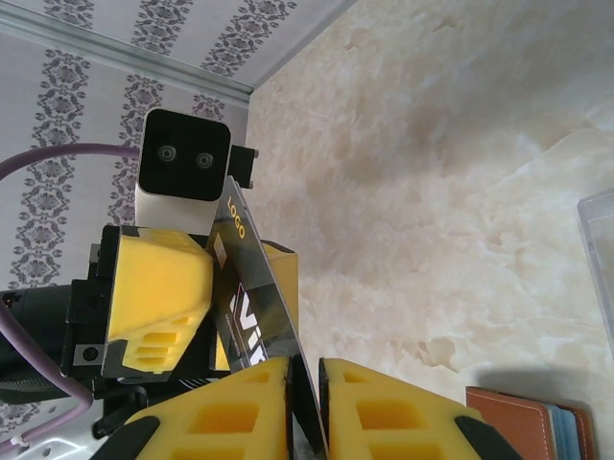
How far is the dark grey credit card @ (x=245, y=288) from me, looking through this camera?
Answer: Maybe 0.112 metres.
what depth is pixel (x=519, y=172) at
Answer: 0.284 metres.
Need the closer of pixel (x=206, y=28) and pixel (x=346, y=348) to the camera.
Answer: Pixel (x=346, y=348).
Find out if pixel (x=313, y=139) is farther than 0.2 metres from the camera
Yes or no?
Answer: Yes.
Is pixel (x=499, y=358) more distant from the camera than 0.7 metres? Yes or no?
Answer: No.
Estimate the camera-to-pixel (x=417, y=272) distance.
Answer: Around 0.359 metres.
